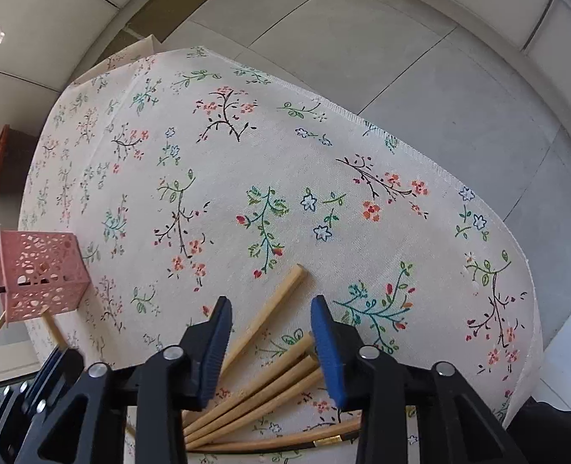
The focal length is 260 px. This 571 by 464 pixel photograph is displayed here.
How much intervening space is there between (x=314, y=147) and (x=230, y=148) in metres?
0.055

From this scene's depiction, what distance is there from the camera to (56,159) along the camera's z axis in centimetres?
24.4

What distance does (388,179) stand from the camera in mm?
148

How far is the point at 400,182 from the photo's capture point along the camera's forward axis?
0.485 ft

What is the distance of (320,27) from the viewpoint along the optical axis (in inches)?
16.21

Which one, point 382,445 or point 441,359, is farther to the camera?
point 441,359

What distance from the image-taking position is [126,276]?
191 millimetres

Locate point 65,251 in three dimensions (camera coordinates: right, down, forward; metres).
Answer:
(-0.233, 0.019, 0.201)

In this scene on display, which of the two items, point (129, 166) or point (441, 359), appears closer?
point (441, 359)

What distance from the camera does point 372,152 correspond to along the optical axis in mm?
157

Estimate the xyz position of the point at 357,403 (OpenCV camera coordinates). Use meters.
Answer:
(0.022, 0.051, 0.063)

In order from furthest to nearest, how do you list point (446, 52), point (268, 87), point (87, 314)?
1. point (446, 52)
2. point (87, 314)
3. point (268, 87)

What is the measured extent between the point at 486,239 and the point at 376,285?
0.076 metres

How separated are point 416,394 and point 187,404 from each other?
2.78 inches

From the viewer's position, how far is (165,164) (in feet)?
0.589

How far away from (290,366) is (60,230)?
31.9cm

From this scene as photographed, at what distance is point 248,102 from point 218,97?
0.081 feet

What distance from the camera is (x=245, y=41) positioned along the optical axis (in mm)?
463

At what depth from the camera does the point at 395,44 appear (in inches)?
14.47

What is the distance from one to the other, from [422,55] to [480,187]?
0.267 m

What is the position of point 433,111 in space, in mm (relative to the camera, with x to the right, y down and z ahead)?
(253, -205, 353)

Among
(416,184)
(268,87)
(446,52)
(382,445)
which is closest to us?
(382,445)
